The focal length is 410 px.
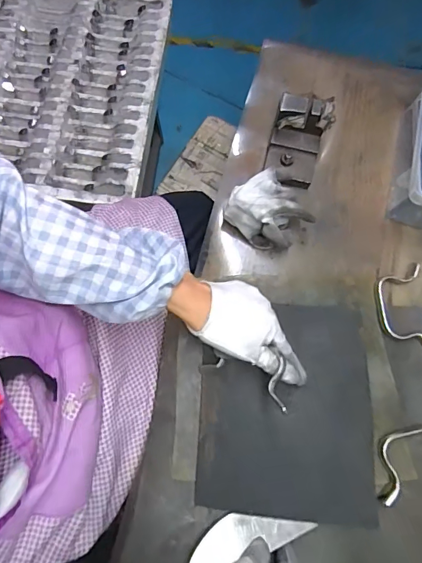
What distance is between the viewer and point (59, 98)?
777mm

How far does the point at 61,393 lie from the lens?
0.44 metres

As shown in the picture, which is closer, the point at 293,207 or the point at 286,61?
the point at 293,207

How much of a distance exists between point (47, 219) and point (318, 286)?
324 mm

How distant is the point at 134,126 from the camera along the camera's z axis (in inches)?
30.51

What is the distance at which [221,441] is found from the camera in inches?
18.76

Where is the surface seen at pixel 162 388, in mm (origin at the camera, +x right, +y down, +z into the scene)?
(-60, 113, 493)

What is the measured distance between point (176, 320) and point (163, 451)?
0.14 meters

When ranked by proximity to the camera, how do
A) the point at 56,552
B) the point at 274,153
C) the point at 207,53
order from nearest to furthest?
the point at 56,552 < the point at 274,153 < the point at 207,53

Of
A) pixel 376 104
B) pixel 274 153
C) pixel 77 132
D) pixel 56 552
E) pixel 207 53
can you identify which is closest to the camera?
pixel 56 552

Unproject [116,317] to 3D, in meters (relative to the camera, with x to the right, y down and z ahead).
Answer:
(-0.095, 0.029, 0.402)

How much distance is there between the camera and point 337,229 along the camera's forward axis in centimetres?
53.7

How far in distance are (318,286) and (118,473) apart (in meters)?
0.32

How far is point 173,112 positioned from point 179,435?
51.89 inches

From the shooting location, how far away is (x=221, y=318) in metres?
0.41

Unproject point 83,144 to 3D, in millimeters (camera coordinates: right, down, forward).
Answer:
(-275, -299, 801)

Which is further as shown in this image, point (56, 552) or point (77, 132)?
point (77, 132)

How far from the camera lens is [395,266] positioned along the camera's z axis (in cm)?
53.2

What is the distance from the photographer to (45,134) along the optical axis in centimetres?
75.8

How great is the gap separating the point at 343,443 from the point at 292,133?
0.36 metres

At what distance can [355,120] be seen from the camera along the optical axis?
56.6 centimetres

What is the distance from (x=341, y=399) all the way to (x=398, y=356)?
92 millimetres

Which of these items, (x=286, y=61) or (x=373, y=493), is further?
(x=286, y=61)
